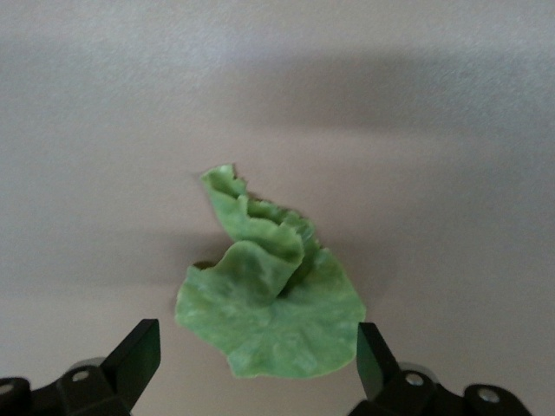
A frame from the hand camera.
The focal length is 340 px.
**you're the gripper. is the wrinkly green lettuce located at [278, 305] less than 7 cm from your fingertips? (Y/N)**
Y

